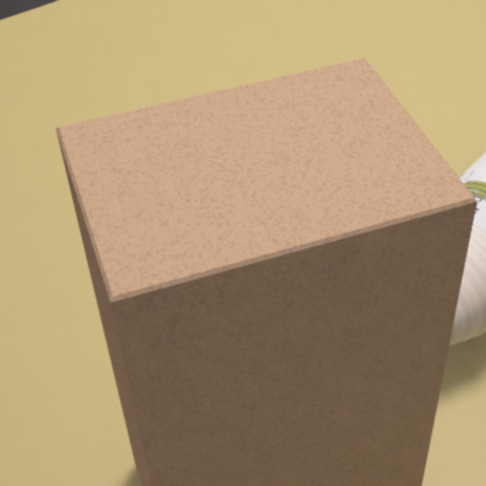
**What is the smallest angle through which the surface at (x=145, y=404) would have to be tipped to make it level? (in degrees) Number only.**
90

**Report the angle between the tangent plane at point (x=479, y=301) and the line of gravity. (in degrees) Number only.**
26

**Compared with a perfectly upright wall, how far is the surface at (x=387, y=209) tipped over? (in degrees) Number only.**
90

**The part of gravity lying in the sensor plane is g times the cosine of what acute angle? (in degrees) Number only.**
45

